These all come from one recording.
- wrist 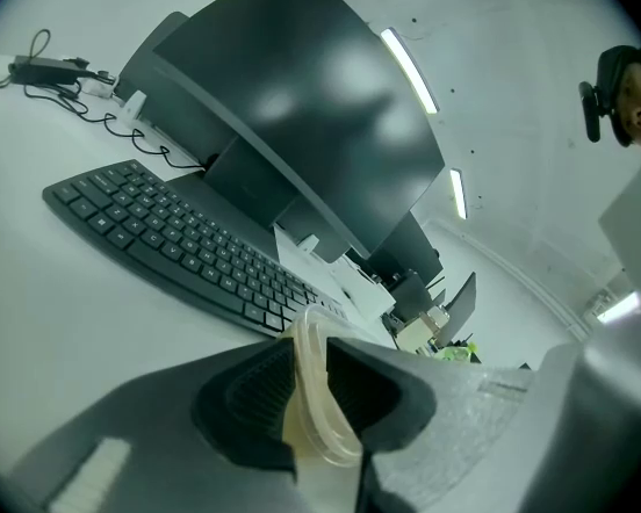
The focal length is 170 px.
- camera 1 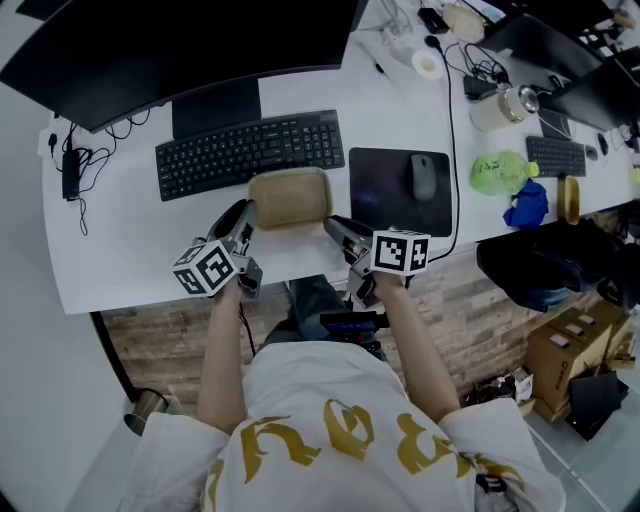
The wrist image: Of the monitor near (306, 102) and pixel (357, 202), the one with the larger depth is pixel (357, 202).
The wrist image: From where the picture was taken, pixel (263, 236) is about 30.9 cm away.
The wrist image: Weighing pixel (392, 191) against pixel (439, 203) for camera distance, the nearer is pixel (392, 191).
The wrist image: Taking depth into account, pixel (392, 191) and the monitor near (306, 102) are 22.4 cm apart.
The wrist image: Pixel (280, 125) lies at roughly 20.2 cm from the camera.
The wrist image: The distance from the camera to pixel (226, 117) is 17.2 cm.
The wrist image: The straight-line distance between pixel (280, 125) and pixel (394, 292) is 78.1 cm.
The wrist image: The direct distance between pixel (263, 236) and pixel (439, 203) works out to 411.6 cm.
